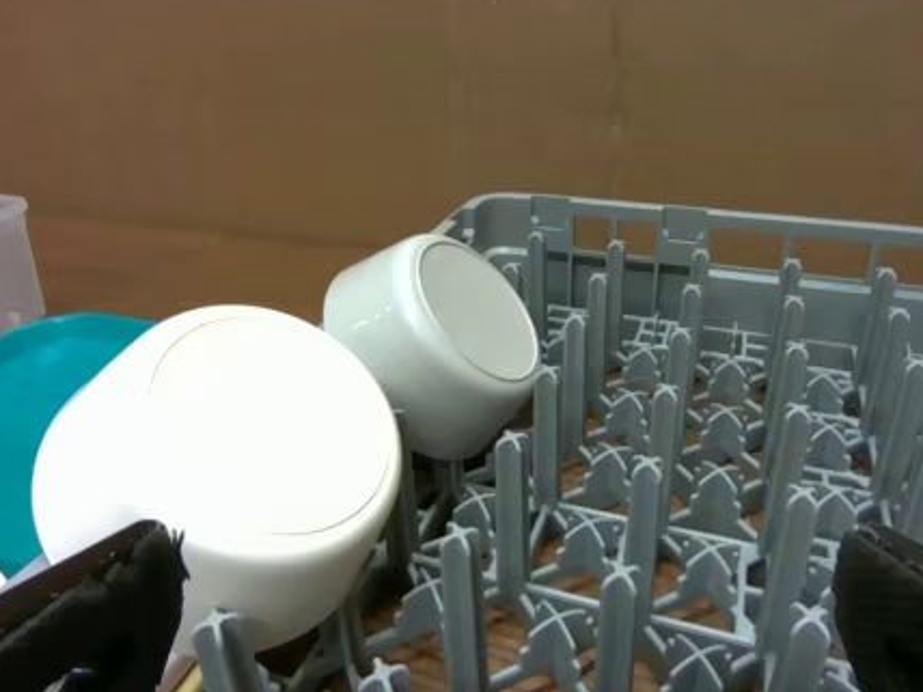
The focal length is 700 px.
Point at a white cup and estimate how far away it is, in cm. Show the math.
Position in the image: (223, 436)
Opposite edges: (93, 380), (358, 569)
Span in the image = sqrt((358 - 93)^2 + (569 - 380)^2) = 325 px
Physical span: about 10.3 cm
Depth = focal length * physical span / span in the image = 700 * 10.3 / 325 = 22.2 cm
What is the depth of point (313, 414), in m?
0.237
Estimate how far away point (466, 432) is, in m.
0.326
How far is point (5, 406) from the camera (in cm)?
45.6
